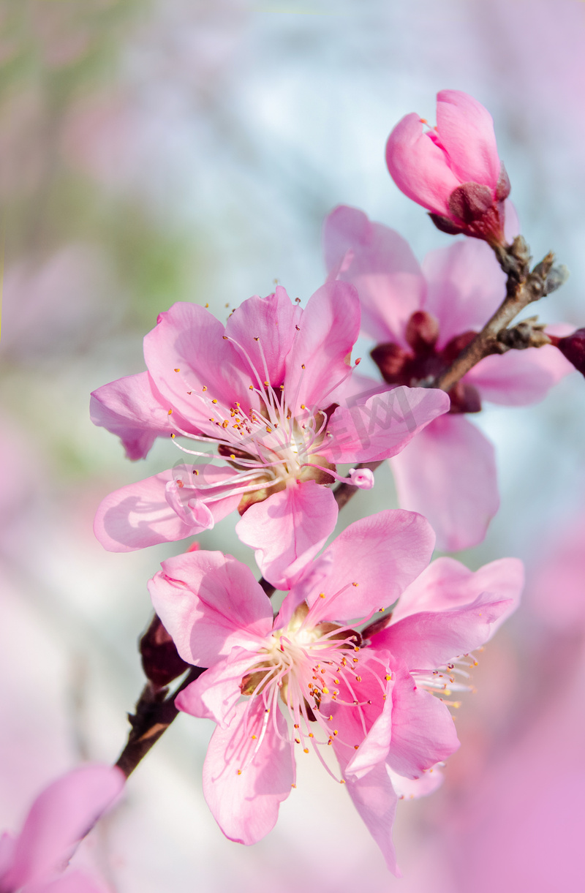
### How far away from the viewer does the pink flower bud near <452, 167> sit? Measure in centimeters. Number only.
8.9

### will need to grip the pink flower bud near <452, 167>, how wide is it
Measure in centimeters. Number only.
1.1

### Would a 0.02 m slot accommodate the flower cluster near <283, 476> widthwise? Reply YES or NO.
NO

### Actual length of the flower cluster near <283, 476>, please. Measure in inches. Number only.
3.1

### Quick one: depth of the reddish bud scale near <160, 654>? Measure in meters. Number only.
0.086

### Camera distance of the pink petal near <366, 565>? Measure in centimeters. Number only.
7.8

